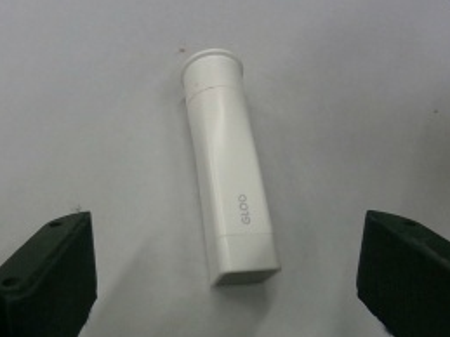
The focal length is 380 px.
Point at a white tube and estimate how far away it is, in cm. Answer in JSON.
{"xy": [230, 169], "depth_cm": 12.9}
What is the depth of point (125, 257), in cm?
13.3
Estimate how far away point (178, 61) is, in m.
0.182
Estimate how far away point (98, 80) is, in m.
0.169
